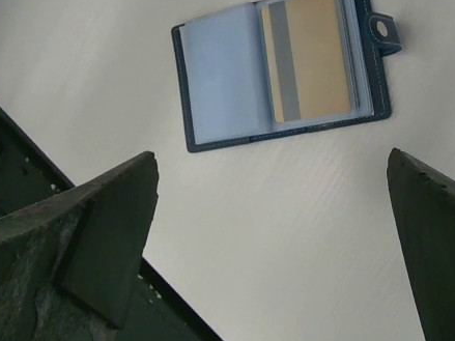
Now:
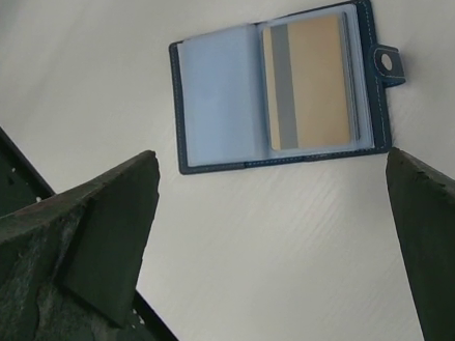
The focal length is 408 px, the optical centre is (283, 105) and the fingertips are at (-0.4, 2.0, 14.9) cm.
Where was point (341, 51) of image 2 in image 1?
[338, 24]
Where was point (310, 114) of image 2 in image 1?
[311, 86]
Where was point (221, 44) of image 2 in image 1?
[221, 24]
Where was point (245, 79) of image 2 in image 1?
[246, 56]
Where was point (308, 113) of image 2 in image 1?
[308, 85]
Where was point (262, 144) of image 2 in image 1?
[266, 118]
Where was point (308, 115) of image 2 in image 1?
[309, 87]
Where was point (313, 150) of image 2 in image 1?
[315, 121]
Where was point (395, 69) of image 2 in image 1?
[390, 36]
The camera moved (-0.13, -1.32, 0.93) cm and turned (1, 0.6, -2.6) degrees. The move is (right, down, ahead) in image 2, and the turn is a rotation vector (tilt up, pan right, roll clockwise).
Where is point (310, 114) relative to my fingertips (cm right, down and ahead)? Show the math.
In image 1: (311, 86)
Lens distortion: small
With the camera's turn undone = (311, 86) rotated by (-1, -0.6, 2.6) degrees = (307, 94)
Disparity in y = 94 - 114 = -20 px
Pixels from centre = 94 - 105 = -11 px
Depth = (focal length * move down - pixels from centre * move ahead) / disparity = (408 * (-1.32) - (-11) * 0.93) / (-20) = (-538.56 - (-10.23)) / (-20) = -528.33 / (-20) = 26.4 cm
Right of the camera = (x - centre x) * depth / focal length = (310 - 283) * 26.4 / 408 = 1.7 cm
Down from the camera = (y - centre y) * depth / focal length = (114 - 105) * 26.4 / 408 = 0.6 cm
Offset = (right, down, depth) - fingertips = (1.7, 0.6, 26.4) - (-0.4, 2.0, 14.9) = (2.1, -1.4, 11.5) cm
Would the fingertips close on that exact spot? no
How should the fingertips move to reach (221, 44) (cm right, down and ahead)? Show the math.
In image 1: (221, 24)
Lens distortion: small
With the camera's turn undone = (221, 24) rotated by (-1, -0.6, 2.6) degrees = (220, 28)
Disparity in y = 28 - 44 = -16 px
Pixels from centre = 28 - 105 = -77 px
Depth = (focal length * move down - pixels from centre * move ahead) / disparity = (408 * (-1.32) - (-77) * 0.93) / (-16) = (-538.56 - (-71.61)) / (-16) = -466.95 / (-16) = 29.2 cm
Right of the camera = (x - centre x) * depth / focal length = (221 - 283) * 29.2 / 408 = -4.4 cm
Down from the camera = (y - centre y) * depth / focal length = (44 - 105) * 29.2 / 408 = -4.4 cm
Offset = (right, down, depth) - fingertips = (-4.4, -4.4, 29.2) - (-0.4, 2.0, 14.9) = (-4.0, -6.4, 14.3) cm
Would the fingertips close on that exact spot? no
